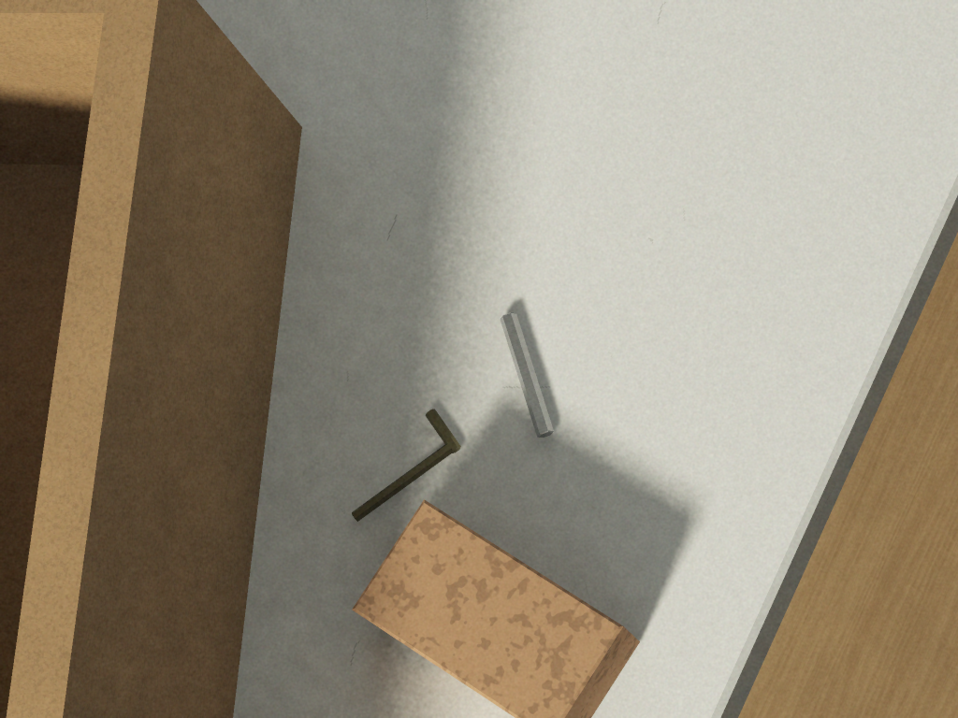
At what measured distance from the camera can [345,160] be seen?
0.73m

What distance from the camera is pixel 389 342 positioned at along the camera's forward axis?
0.71 metres

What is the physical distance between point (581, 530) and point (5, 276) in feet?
0.63

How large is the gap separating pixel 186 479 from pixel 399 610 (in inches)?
2.60

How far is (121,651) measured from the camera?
61.1 centimetres

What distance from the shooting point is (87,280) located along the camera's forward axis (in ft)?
1.98

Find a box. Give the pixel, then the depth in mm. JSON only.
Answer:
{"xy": [494, 621], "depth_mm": 655}

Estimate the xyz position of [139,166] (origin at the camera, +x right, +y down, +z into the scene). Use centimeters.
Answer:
(-8.3, -4.7, 61.2)

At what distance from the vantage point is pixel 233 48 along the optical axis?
0.68 meters

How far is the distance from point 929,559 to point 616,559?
0.88m

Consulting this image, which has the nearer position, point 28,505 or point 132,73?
point 132,73

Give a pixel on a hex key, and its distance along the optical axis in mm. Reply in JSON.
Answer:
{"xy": [415, 470], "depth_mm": 697}

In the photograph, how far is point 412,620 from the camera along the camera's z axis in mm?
660

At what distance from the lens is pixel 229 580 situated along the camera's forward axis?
687mm

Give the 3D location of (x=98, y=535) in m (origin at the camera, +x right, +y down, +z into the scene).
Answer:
(-0.091, 0.042, 0.594)

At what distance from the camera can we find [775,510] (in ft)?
2.21

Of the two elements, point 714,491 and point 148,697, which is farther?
point 714,491

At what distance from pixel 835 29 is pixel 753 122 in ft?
0.12

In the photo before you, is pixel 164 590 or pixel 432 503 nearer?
pixel 164 590
